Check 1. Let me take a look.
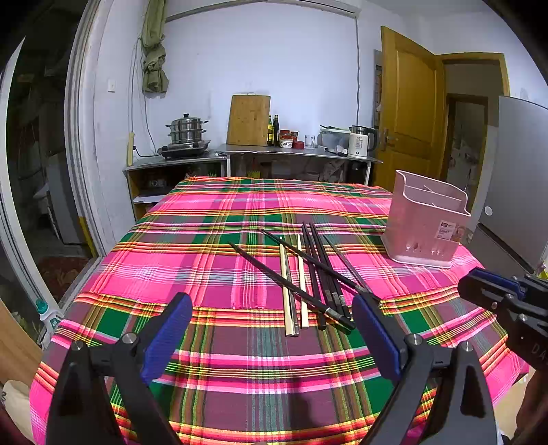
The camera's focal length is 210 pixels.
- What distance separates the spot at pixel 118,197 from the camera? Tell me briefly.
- Roughly 3.7 ft from the viewpoint.
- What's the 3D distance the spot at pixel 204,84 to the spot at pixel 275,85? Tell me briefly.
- Estimated: 1.9 ft.
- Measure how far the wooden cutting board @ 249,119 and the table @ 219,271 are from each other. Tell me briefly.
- 5.0 ft or so.
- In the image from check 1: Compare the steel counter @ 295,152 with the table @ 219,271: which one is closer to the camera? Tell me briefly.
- The table is closer.
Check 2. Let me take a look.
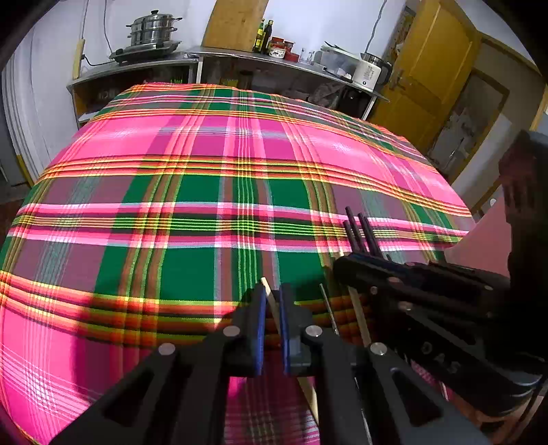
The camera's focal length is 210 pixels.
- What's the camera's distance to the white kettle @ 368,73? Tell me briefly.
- Around 2.7 ft.
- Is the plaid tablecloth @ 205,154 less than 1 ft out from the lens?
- Yes
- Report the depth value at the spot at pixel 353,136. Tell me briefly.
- Estimated at 1.1 ft.
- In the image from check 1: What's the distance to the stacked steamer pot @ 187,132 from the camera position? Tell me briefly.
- Around 4.1 ft.
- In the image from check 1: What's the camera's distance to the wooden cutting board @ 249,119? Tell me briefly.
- That's 4.9 ft.
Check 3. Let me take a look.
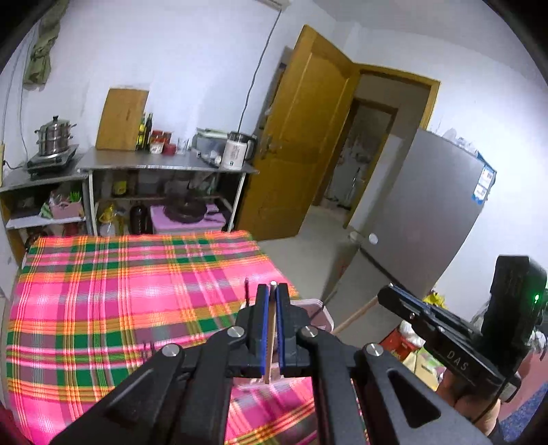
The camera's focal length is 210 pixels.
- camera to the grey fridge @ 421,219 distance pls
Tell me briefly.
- Looks like 2.7 ft.
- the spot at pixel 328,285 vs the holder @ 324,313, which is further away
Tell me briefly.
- My answer is the spot at pixel 328,285.
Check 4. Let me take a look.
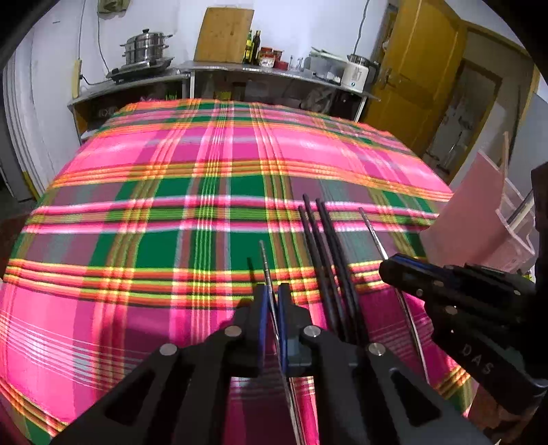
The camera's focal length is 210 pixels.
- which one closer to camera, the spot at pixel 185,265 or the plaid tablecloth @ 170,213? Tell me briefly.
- The spot at pixel 185,265, I think.
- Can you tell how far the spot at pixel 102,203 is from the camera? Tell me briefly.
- That's 0.5 ft.
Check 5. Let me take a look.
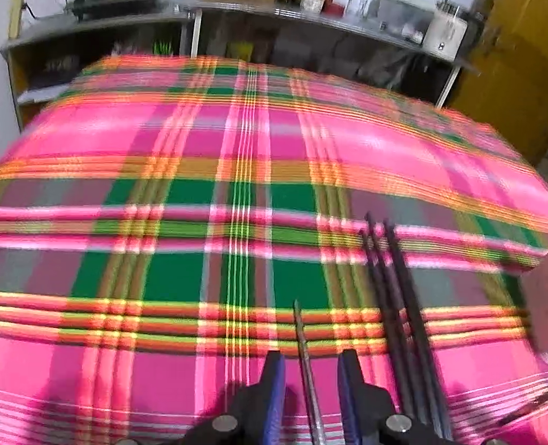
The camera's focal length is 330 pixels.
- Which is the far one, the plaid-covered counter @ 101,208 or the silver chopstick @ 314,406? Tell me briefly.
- The plaid-covered counter, I'd say.
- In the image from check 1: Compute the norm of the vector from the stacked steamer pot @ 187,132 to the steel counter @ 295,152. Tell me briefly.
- Best guess: 2.5 ft.
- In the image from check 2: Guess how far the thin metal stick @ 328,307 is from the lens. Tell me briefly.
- I'd say 0.4 ft.
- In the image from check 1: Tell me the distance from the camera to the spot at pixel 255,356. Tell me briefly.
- Somewhere near 0.6 ft.
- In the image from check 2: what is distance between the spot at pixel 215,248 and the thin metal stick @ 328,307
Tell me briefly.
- I get 0.3 ft.
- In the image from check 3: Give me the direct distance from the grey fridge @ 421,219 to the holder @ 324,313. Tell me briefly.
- Roughly 2.8 ft in a straight line.
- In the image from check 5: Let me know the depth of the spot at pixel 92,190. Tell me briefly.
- It's 0.7 ft away.
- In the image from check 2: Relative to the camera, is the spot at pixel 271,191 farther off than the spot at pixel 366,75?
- No
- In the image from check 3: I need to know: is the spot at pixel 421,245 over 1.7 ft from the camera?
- Yes
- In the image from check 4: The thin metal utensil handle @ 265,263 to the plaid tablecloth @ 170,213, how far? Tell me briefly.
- About 0.3 ft, straight-line.
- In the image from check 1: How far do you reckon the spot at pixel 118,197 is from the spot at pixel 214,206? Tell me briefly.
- Estimated: 3.6 ft.
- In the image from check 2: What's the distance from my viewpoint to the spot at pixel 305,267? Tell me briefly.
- Estimated at 0.5 ft.
